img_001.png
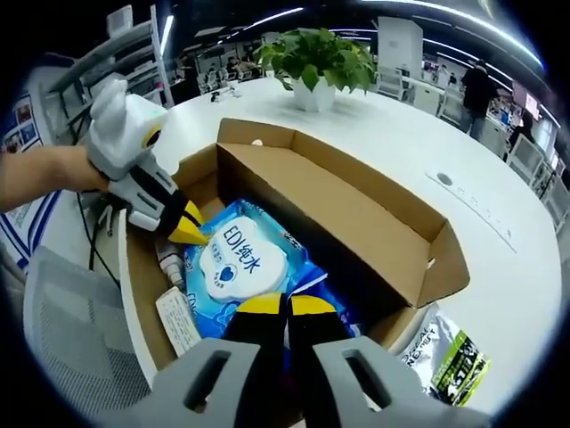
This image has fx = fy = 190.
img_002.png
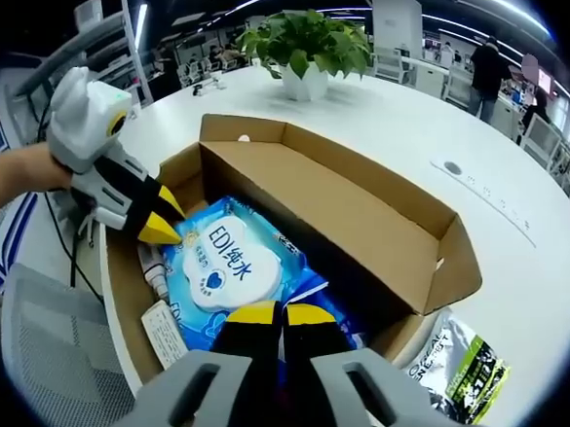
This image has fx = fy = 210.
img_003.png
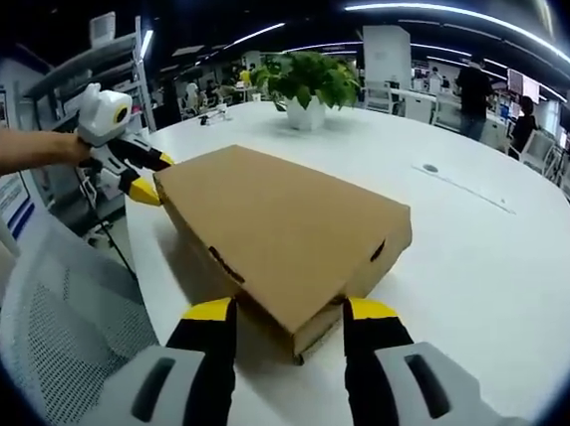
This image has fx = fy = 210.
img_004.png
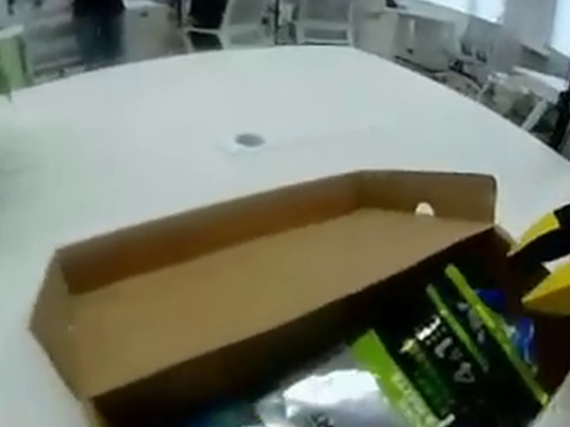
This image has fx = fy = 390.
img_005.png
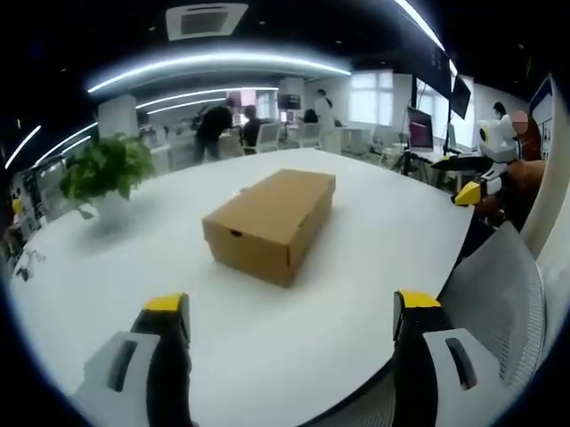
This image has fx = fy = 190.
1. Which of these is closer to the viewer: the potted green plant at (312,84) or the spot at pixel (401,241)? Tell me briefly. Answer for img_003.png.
The spot at pixel (401,241) is closer.
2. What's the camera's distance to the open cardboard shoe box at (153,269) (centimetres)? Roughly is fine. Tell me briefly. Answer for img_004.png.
Approximately 29 cm.
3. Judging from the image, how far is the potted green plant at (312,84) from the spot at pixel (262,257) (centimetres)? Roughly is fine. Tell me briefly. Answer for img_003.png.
roughly 63 cm
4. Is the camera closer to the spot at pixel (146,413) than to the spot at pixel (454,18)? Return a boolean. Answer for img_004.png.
true
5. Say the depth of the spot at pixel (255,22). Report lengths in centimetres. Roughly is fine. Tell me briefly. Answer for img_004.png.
Depth: 260 cm.
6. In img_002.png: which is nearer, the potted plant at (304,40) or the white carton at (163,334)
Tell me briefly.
Should be the white carton.
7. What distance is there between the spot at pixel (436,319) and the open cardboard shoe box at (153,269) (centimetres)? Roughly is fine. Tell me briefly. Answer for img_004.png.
They're about 21 cm apart.
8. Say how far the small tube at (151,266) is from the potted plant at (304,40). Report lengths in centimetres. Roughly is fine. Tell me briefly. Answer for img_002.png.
Straight line: 56 cm.
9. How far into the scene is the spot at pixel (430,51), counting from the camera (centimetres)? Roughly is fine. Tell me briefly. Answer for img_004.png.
Approximately 447 cm.
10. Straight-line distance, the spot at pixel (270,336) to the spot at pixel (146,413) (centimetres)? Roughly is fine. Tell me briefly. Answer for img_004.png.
Somewhere around 7 cm.
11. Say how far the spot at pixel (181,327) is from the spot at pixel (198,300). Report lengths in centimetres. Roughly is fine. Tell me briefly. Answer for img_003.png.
16 cm
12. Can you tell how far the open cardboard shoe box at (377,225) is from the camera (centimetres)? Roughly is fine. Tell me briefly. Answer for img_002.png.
17 cm.
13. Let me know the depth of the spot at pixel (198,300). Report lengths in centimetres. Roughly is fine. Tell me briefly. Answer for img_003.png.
That's 21 cm.
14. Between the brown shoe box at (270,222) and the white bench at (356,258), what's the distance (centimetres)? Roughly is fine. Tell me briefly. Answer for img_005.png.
Best guess: 18 cm.
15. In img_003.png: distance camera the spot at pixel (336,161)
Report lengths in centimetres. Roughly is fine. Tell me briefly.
Maybe 48 cm.
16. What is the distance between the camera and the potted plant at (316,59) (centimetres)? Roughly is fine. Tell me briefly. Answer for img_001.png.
The camera is 39 cm from the potted plant at (316,59).
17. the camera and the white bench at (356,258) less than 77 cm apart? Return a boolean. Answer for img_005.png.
true
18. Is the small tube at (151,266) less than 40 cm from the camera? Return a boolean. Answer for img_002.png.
true
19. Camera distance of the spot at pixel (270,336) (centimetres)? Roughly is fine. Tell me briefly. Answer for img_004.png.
Roughly 17 cm.
